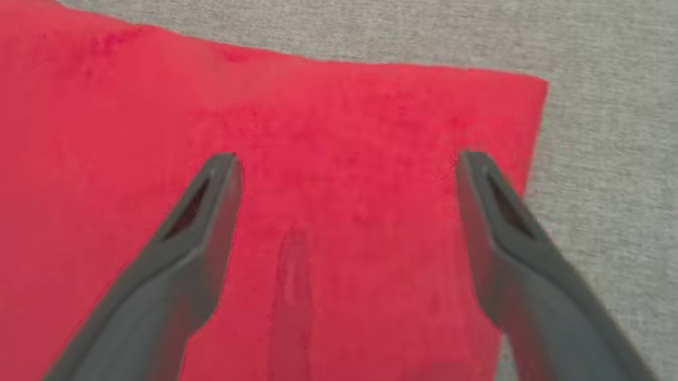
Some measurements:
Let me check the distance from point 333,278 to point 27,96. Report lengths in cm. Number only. 12.4
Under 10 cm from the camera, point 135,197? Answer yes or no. no
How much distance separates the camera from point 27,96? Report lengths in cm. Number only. 18.3
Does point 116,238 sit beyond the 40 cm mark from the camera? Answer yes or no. no
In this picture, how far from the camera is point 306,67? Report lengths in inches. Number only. 6.9
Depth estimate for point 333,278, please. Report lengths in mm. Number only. 172
